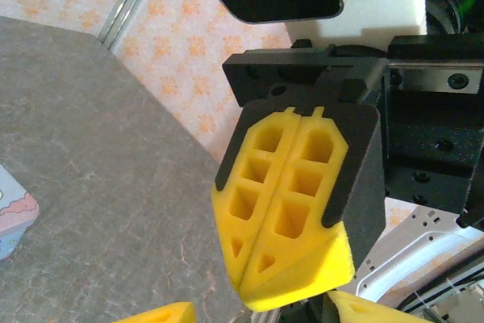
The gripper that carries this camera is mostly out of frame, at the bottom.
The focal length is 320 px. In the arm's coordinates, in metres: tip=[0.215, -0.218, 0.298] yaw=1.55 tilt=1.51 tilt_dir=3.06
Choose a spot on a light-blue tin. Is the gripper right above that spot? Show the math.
Light-blue tin: at (12, 213)
Spot straight below the gripper: (258, 308)
Gap right in the picture ≈ -0.112 m
Gap up in the picture ≈ 0.166 m
Picture right, in the arm's axes = (cos(yaw), sin(yaw)) = (cos(1.55), sin(1.55)) = (0.021, 1.000)
Picture up, in the arm's axes = (-sin(yaw), cos(yaw)) = (-1.000, 0.021)
Move = gap right × picture right + gap up × picture up = -0.112 × (0.021, 1.000) + 0.166 × (-1.000, 0.021) = (-0.168, -0.109) m
New position = tip + move = (0.215, -0.218) + (-0.168, -0.109) = (0.047, -0.327) m
Distance to move = √((-0.168)² + (-0.109)²) = 0.200 m
Lined up (within 0.02 m)? 0.200 ≥ 0.02, so no
